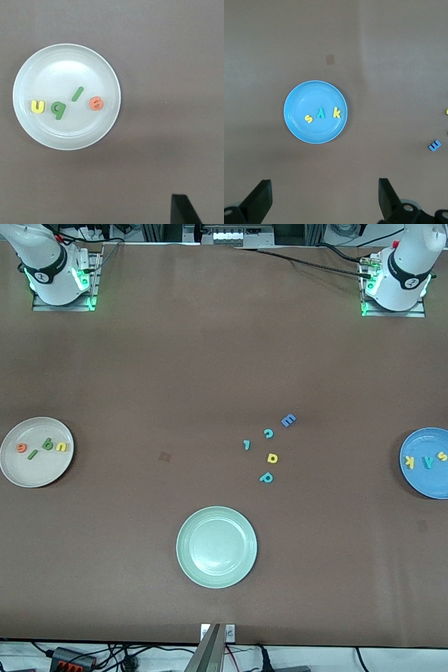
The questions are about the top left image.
0.085 metres of clearance, enough for the beige plate @ 65,63? Return a boolean.
False
